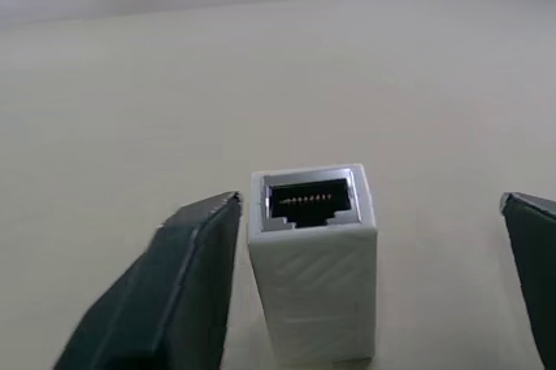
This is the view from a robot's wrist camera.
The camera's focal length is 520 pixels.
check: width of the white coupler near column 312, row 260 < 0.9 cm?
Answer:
no
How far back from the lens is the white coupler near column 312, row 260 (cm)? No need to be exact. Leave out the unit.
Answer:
9
